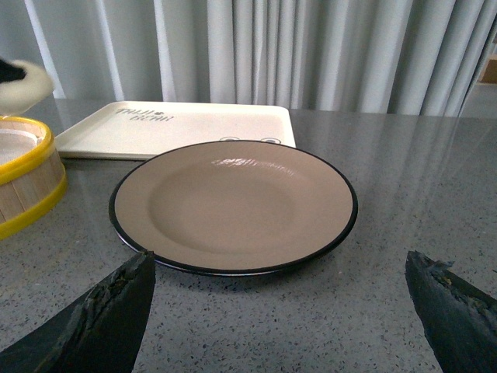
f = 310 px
Query: Turned upside down by a half turn, would the image show the basket near (33,180) in its right half?
Result: yes
Query: Where should a robot be, right or left of the basket near (33,180), to pull it away from the side edge of the picture it's nearest?
Result: right
